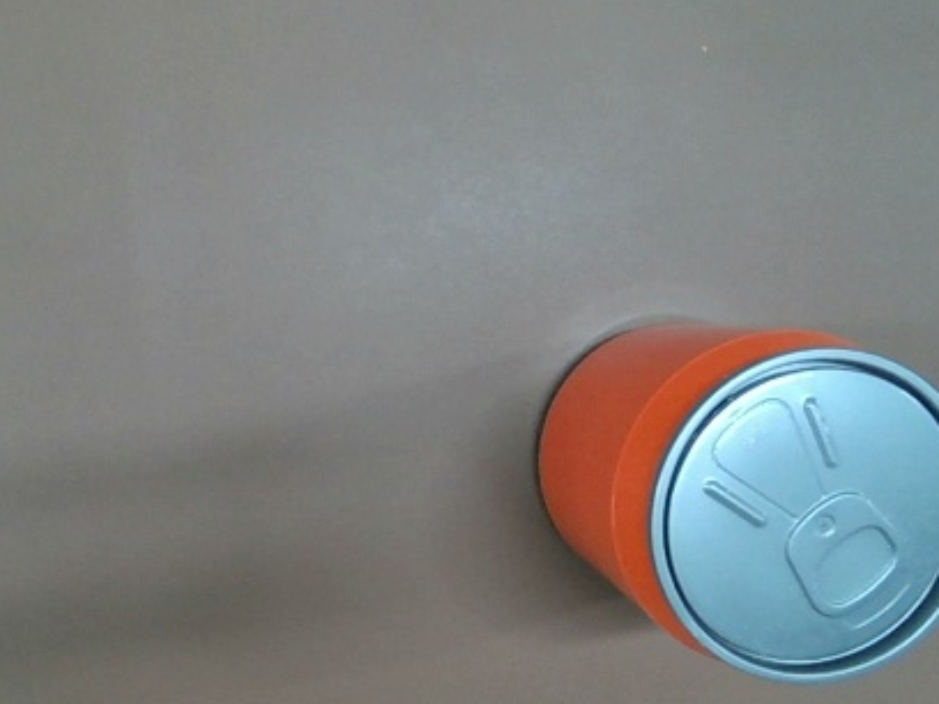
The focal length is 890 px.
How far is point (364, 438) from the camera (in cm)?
61.7
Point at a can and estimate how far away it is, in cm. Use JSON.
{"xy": [772, 486], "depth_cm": 42.9}
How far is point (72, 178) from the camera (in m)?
0.579
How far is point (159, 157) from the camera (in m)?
0.580
